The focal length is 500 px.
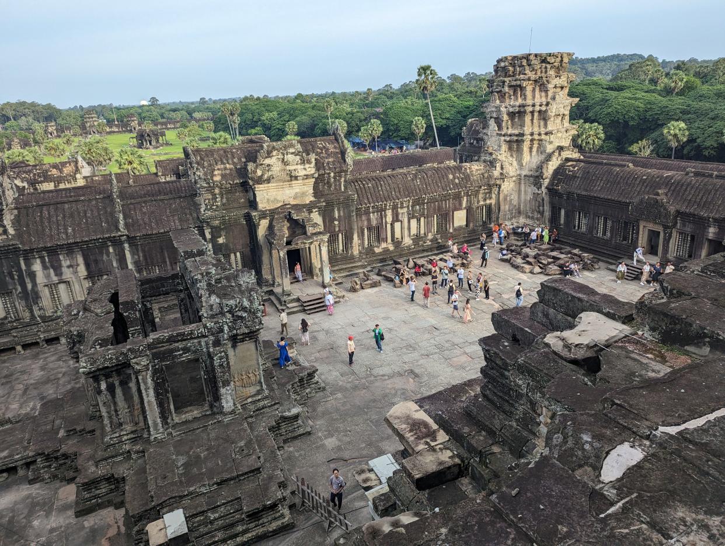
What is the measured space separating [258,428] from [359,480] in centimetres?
367

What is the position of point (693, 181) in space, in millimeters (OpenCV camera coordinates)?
(15630, -4297, 23438)

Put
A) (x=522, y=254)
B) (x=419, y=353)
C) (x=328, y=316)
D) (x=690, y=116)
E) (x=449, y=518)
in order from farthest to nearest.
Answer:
(x=690, y=116) → (x=522, y=254) → (x=328, y=316) → (x=419, y=353) → (x=449, y=518)

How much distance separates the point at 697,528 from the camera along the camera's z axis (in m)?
3.90

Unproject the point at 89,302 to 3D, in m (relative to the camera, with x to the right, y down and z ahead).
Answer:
(-7.70, 0.82, 14.02)

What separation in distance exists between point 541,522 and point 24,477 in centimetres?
1395

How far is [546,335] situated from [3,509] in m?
13.1

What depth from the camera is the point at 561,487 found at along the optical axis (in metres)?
4.63

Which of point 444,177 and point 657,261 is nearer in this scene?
point 657,261

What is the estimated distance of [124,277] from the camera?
15453mm

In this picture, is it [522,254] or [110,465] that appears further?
[522,254]

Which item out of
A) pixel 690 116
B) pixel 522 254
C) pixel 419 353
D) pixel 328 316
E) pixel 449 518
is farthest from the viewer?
pixel 690 116

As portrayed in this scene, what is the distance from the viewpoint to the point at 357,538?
5402mm

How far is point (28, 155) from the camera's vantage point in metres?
71.8

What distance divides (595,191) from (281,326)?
18299 millimetres

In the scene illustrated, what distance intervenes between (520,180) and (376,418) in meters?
21.4

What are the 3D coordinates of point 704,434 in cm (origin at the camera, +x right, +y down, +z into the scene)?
(326, 154, 474)

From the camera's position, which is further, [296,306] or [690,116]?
[690,116]

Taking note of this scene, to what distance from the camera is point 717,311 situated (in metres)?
6.69

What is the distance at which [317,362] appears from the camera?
60.5 feet

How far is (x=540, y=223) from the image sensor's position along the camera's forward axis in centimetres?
3041

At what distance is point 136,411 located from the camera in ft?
40.7

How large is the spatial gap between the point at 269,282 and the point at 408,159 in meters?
33.3
